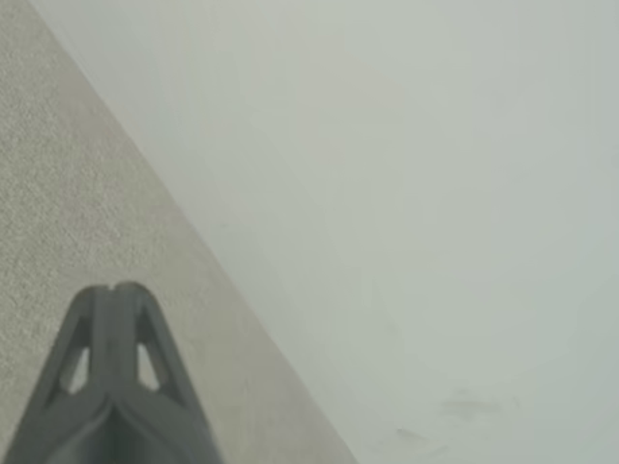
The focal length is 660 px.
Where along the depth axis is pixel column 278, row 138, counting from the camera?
68.8 centimetres
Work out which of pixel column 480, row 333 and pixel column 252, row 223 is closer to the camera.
pixel column 252, row 223
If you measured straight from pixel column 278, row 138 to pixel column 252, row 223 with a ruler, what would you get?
10.7 centimetres
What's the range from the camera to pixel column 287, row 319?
83.4 centimetres
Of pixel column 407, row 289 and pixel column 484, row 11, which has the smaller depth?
pixel column 484, row 11
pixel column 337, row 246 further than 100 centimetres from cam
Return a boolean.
false
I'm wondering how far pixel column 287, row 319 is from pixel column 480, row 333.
23.5 centimetres
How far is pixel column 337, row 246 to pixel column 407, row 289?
10.8 centimetres
